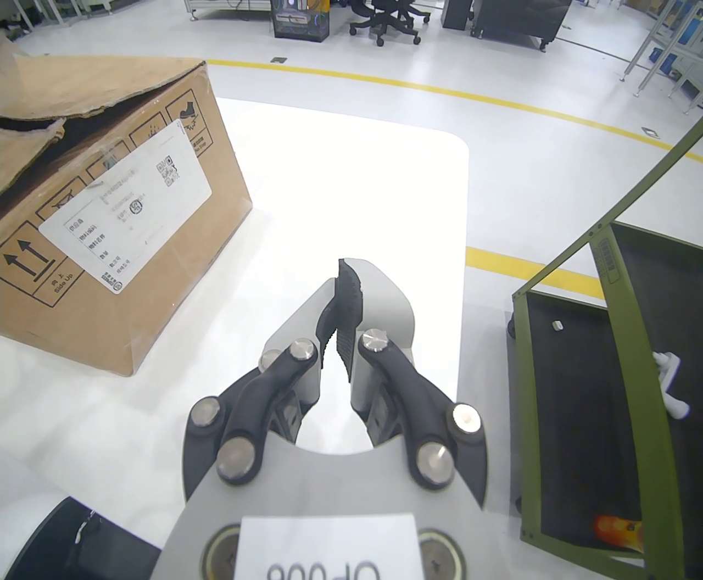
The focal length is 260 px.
Depth to the point at (486, 144), please. [centimetres] Leave out the unit.
147.1
In terms of distance from the camera, does the point at (195, 211) exceed the point at (469, 302)?
no
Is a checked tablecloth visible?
no
Identify whichever of the green cart and the point at (277, 425) lies farther from the camera.
green cart
Which is at less depth: the box at (111, 219) or the point at (160, 31)?
box at (111, 219)
